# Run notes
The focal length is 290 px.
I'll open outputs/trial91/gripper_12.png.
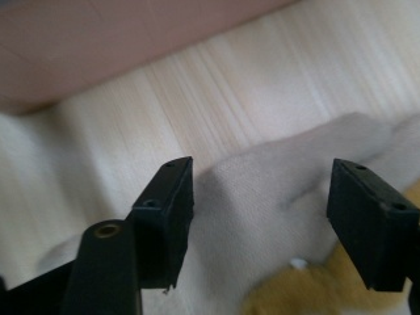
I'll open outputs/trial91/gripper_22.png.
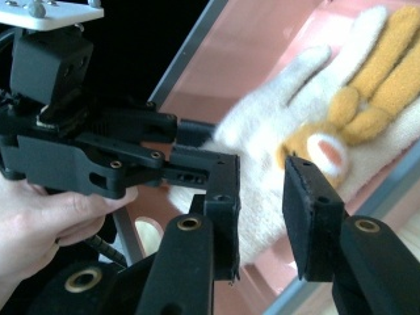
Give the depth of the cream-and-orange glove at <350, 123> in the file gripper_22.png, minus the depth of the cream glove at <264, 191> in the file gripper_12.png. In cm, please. 3.9 cm
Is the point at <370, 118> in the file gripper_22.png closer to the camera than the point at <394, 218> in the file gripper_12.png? No
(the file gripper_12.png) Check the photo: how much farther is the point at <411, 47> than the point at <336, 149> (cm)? 2.0 cm
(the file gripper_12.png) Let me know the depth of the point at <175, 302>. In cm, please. 12.0 cm
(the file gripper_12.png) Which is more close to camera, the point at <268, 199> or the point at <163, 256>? The point at <163, 256>
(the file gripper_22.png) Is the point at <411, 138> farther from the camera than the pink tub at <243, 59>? No
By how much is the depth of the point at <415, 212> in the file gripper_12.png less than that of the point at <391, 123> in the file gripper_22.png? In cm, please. 9.8 cm
